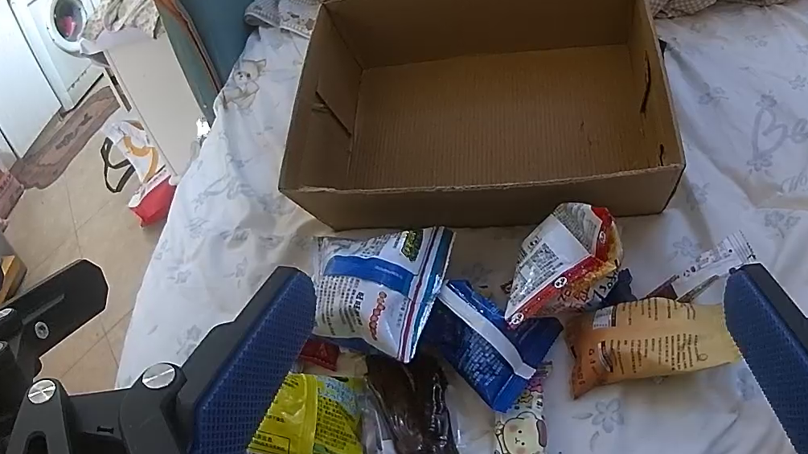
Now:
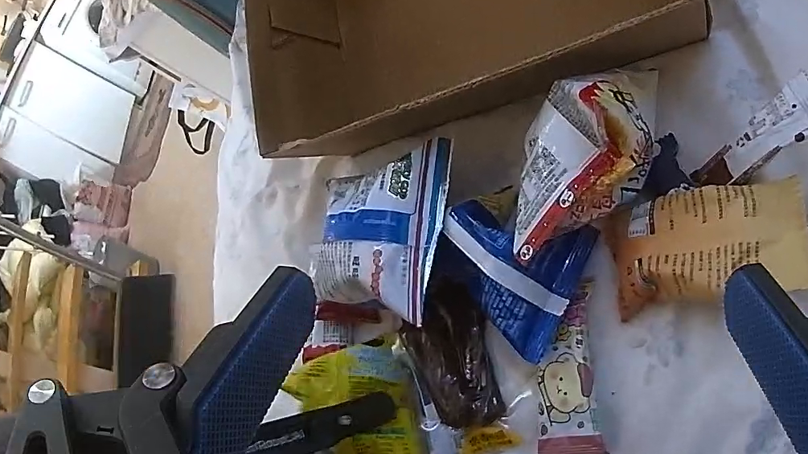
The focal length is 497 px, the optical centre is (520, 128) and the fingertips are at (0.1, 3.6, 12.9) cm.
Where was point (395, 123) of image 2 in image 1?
[397, 208]
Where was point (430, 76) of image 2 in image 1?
[437, 179]
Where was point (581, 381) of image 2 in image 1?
[539, 434]
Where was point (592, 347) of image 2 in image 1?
[547, 413]
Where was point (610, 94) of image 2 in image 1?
[610, 214]
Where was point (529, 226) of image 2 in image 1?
[524, 298]
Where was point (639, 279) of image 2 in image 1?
[600, 356]
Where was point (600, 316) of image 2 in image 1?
[553, 392]
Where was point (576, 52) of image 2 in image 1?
[576, 187]
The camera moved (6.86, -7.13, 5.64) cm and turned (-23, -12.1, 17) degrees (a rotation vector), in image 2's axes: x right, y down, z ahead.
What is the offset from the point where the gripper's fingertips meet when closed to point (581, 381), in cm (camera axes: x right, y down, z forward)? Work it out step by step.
Same point in image 1: (539, 434)
Lens distortion: too large to triangulate
Estimated depth ≈ 21.2 cm
Right of the camera ≈ 2.9 cm
Down from the camera ≈ 12.0 cm
From the fingertips = (right, down, depth) − fingertips = (2.9, 12.0, 21.2) − (0.1, 3.6, 12.9) = (2.8, 8.4, 8.3) cm
Is that point where the fingertips would close? no
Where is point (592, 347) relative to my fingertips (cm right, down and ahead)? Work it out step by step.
Same point in image 1: (547, 413)
Lens distortion: too large to triangulate
Estimated depth ≈ 23.1 cm
Right of the camera ≈ 3.6 cm
Down from the camera ≈ 11.0 cm
From the fingertips = (right, down, depth) − fingertips = (3.6, 11.0, 23.1) − (0.1, 3.6, 12.9) = (3.5, 7.4, 10.2) cm
Is that point where the fingertips would close? no
